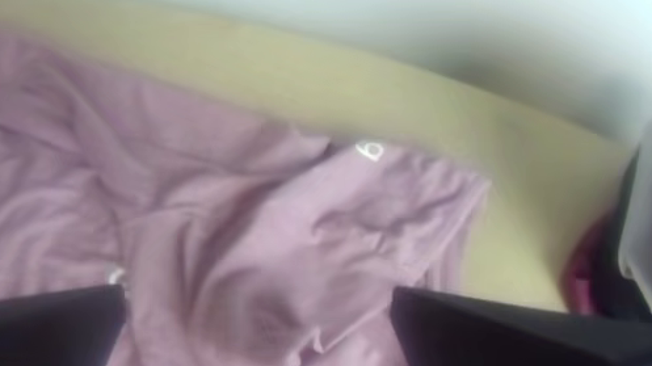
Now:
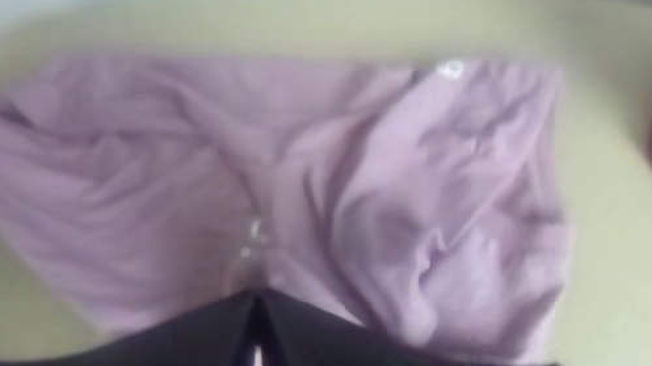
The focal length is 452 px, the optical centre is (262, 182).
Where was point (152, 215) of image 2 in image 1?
[8, 230]
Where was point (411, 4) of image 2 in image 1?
[343, 72]
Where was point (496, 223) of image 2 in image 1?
[383, 332]
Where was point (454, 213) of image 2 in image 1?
[338, 312]
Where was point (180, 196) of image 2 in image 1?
[42, 217]
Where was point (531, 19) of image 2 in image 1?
[467, 118]
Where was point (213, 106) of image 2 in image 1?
[103, 126]
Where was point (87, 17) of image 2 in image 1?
out of view
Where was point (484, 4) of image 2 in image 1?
[421, 91]
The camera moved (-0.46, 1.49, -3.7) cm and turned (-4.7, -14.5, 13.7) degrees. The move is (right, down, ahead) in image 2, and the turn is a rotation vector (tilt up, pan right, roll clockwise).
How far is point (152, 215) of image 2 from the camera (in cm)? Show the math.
Same point in image 1: (8, 230)
Lens distortion: too large to triangulate
Depth: about 35.1 cm
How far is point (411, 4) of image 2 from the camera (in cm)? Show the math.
Same point in image 1: (343, 72)
Lens distortion: too large to triangulate
Depth: about 39.9 cm
